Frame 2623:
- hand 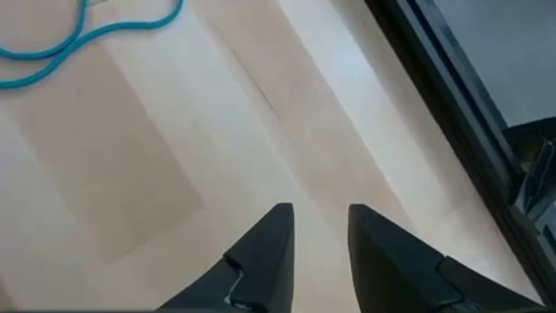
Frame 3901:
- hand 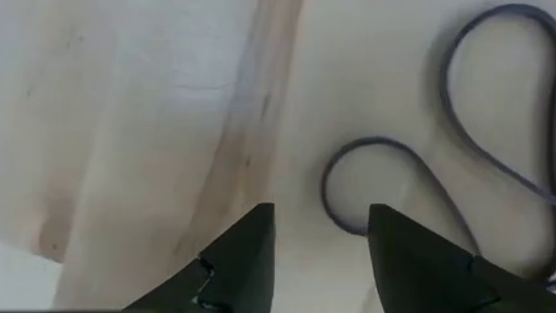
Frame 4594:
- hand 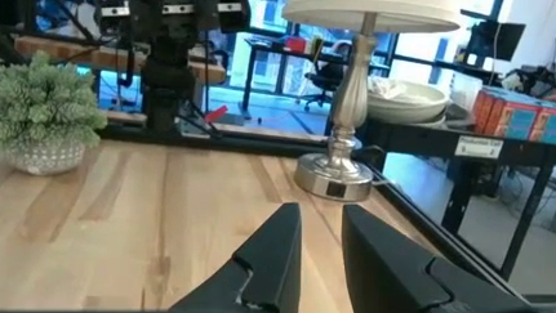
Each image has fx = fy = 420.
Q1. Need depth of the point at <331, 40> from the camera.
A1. 175.6 inches

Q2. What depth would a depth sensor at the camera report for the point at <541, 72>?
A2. 139.0 inches

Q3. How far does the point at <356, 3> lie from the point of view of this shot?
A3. 20.0 inches

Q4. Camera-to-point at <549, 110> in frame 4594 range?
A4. 57.2 inches

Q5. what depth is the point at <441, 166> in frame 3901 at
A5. 4.4 inches

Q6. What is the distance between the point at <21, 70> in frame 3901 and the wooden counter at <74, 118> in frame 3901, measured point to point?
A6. 0.8 inches

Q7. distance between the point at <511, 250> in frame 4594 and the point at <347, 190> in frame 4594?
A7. 56.6 inches

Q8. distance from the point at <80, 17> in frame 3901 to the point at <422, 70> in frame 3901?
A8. 3.7 inches

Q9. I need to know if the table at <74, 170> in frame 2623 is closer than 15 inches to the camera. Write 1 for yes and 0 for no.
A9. 1

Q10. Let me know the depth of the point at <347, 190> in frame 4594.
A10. 25.2 inches

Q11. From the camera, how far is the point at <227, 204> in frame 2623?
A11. 7.2 inches

